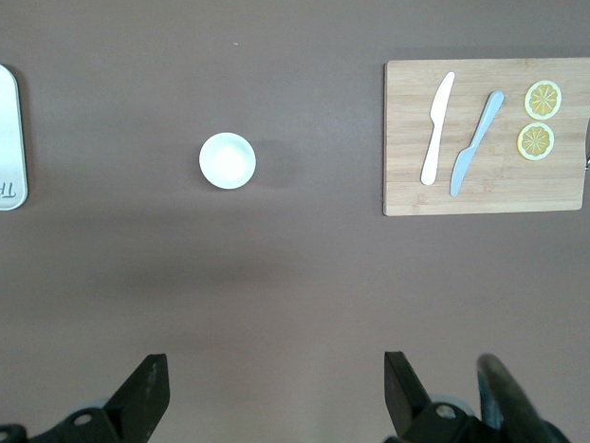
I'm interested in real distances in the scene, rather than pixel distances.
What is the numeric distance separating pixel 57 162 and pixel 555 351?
90.1 centimetres

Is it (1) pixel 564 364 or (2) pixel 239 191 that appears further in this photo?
(1) pixel 564 364

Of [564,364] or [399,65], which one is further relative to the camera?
[564,364]

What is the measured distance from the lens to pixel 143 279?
1.995 feet

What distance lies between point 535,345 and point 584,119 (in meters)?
0.391

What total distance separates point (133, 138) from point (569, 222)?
0.727 meters

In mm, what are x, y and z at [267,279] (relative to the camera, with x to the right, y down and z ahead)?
(-46, 96, 611)

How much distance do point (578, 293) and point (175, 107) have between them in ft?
2.441

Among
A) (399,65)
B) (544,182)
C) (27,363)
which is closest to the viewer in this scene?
(399,65)

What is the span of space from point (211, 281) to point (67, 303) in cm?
24.3

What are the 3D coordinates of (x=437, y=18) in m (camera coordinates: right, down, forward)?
(0.218, -0.310, 0.554)

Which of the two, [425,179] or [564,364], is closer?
[425,179]

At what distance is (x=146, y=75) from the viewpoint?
0.560 meters

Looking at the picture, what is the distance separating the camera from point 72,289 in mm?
608

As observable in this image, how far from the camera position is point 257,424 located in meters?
0.651

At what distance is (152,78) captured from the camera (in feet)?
1.840

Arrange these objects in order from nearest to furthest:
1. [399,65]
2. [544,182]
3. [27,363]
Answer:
1. [399,65]
2. [544,182]
3. [27,363]

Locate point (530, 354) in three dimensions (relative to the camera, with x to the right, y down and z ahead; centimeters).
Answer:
(42.0, 23.7, 64.0)

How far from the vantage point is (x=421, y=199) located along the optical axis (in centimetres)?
58.6

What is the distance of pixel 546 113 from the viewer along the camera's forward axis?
1.866 ft

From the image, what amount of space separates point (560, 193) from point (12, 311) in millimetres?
927

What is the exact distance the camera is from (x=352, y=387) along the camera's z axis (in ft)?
2.112

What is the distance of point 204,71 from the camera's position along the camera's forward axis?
56.1cm
